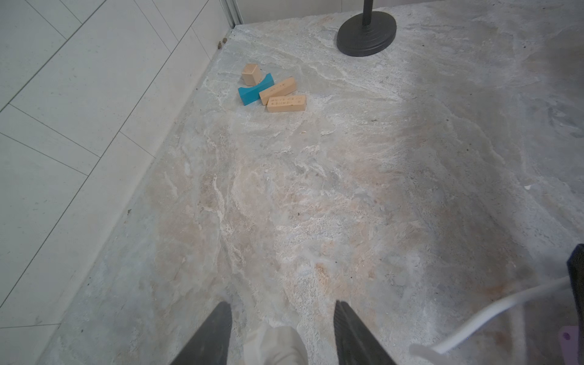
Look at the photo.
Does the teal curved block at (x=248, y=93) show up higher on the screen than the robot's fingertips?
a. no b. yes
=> b.
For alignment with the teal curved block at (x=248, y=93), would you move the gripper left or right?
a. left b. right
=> a.
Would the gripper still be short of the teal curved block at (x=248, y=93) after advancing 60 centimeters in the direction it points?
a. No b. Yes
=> a.
